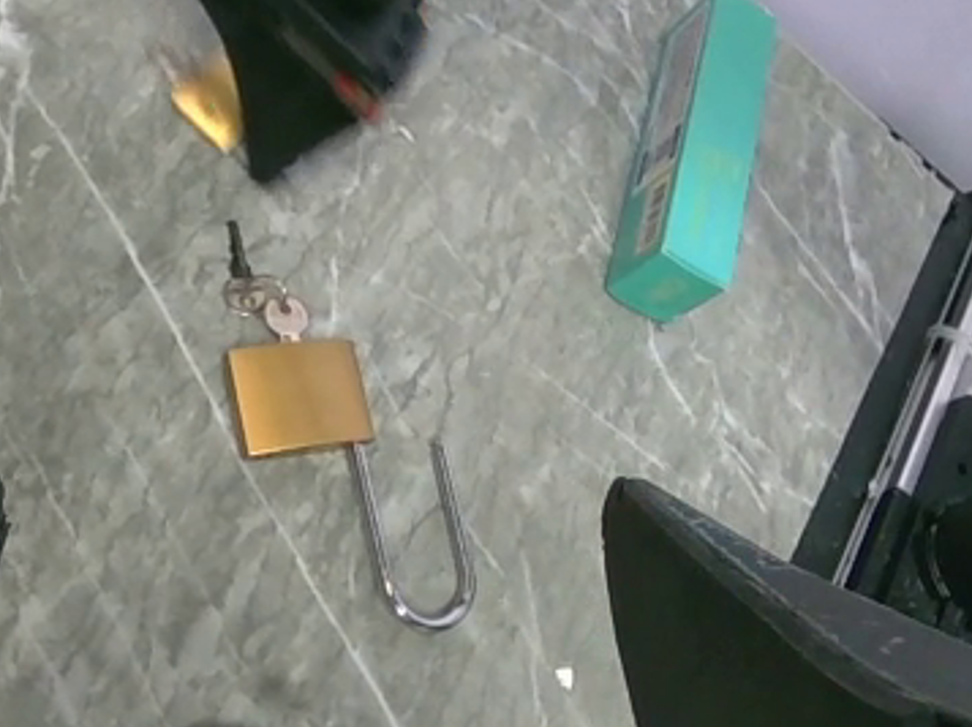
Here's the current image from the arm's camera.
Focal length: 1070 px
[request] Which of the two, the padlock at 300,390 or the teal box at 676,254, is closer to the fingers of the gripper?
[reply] padlock
